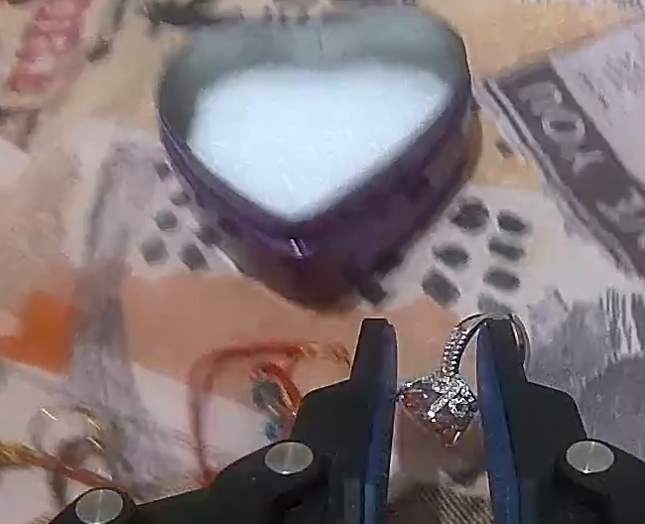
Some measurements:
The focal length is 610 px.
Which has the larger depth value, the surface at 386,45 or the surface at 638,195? The surface at 386,45.
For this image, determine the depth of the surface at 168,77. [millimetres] Roughly 192 mm.
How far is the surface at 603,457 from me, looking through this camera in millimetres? Roughly 76 mm.
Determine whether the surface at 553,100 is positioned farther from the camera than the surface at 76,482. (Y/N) Y.
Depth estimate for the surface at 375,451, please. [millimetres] Roughly 87 mm.
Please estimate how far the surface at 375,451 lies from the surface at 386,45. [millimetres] Roughly 147 mm.
